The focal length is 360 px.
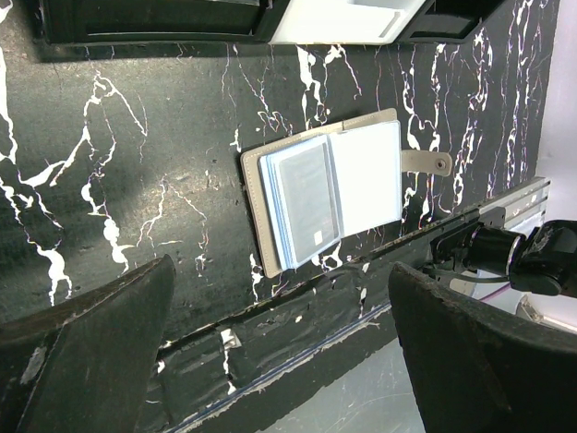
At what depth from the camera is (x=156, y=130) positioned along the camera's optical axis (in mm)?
218

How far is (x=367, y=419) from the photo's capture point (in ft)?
1.468

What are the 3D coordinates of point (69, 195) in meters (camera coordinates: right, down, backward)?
(-0.120, -0.012, -0.195)

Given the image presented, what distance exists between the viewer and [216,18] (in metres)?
0.189

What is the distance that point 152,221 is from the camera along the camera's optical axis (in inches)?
8.96

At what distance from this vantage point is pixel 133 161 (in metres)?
0.213

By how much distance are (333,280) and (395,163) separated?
125mm

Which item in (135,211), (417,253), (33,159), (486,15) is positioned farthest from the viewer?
(417,253)

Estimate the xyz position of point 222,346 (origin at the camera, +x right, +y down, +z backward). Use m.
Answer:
(-0.053, 0.103, -0.285)

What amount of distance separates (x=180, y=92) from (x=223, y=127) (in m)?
0.036

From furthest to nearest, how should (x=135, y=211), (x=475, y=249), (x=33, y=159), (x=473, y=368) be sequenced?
(x=475, y=249) > (x=135, y=211) > (x=33, y=159) > (x=473, y=368)

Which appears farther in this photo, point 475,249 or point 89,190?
point 475,249

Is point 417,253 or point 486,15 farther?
point 417,253

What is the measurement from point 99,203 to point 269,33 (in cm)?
14.0

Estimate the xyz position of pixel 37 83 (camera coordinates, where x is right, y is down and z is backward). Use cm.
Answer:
(-12.5, -6.6, -17.7)

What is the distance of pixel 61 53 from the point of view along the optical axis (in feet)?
0.593

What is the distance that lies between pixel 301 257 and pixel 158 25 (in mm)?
188

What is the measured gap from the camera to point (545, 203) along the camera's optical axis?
69.1 cm

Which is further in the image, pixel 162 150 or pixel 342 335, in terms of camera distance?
pixel 342 335

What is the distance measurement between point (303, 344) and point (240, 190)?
0.170m

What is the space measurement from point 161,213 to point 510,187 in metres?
0.566

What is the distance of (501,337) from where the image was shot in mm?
72

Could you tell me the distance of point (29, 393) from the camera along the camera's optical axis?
0.065 metres
